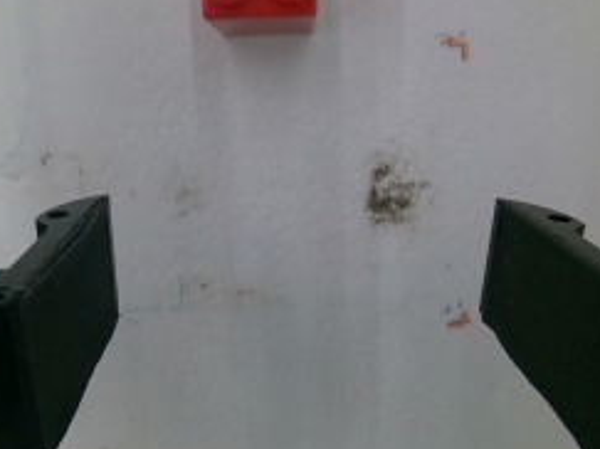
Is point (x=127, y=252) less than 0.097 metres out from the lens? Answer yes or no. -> No
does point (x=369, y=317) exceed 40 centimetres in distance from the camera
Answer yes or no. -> No
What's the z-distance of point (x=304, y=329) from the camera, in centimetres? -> The camera is 20.2 centimetres from point (x=304, y=329).
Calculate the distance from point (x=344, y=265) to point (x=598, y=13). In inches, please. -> Roughly 4.7 inches in a straight line.
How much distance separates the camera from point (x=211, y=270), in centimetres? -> Somewhere near 19.8 centimetres.
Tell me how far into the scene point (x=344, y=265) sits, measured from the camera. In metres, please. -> Maybe 0.198 metres.
